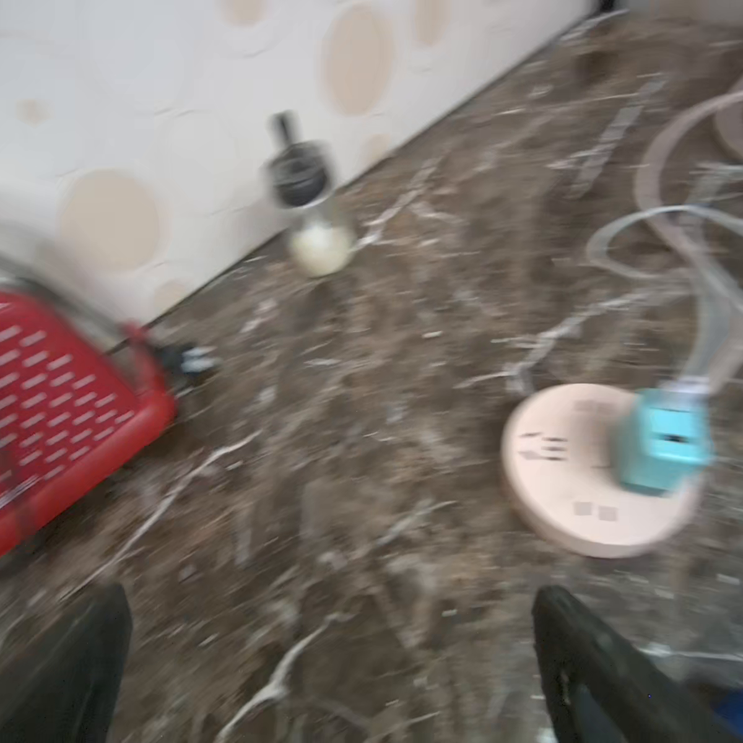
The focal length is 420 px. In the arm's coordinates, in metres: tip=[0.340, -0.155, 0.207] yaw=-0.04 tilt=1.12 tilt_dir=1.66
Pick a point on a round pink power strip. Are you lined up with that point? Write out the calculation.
Round pink power strip: pixel (574, 504)
Spot straight below the gripper: (416, 662)
Offset right in the picture ~ 0.106 m
Offset up in the picture ~ 0.071 m
Picture right, in the arm's axes = (cos(yaw), sin(yaw)) = (cos(-0.04), sin(-0.04)) = (0.999, -0.040)
Picture up, in the arm's axes = (-sin(yaw), cos(yaw)) = (0.040, 0.999)
Move = offset right * picture right + offset up * picture up = 0.106 * (0.999, -0.040) + 0.071 * (0.040, 0.999) = (0.109, 0.067) m
Target = tip + move = (0.340, -0.155) + (0.109, 0.067) = (0.449, -0.088) m
Length of the move = sqrt(0.109**2 + 0.067**2) = 0.128 m
Lined up (within 0.02 m)? 0.128 >= 0.02, so no
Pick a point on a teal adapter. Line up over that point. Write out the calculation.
Teal adapter: pixel (660, 439)
Spot straight below the gripper: (416, 662)
Offset right in the picture ~ 0.143 m
Offset up in the picture ~ 0.084 m
Picture right, in the arm's axes = (cos(yaw), sin(yaw)) = (cos(-0.04), sin(-0.04)) = (0.999, -0.040)
Picture up, in the arm's axes = (-sin(yaw), cos(yaw)) = (0.040, 0.999)
Move = offset right * picture right + offset up * picture up = 0.143 * (0.999, -0.040) + 0.084 * (0.040, 0.999) = (0.146, 0.078) m
Target = tip + move = (0.340, -0.155) + (0.146, 0.078) = (0.486, -0.077) m
Length of the move = sqrt(0.146**2 + 0.078**2) = 0.166 m
Lined up before moving (within 0.02 m)? 0.166 >= 0.02, so no
